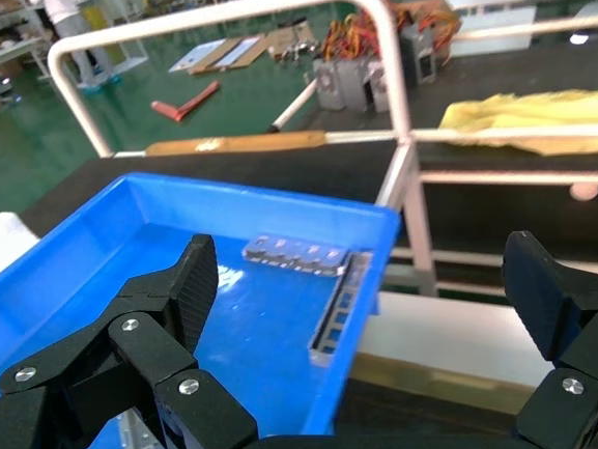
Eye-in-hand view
Operator: distance camera the surface at (496, 82)
Use mm. Number only.
Robot: 1276
Operator: What distance separates the surface at (353, 269) from the camera in mm? Number only.
Robot: 469
Operator: What's the camera's distance to the surface at (93, 309) in mm? Number only.
Robot: 511
Operator: Along the optical axis, what's the offset from the surface at (142, 197) to the surface at (353, 72) in mm? Number only.
Robot: 726
Operator: Taking 230 millimeters as the threshold, is the surface at (385, 418) beyond it from the camera?
Robot: yes
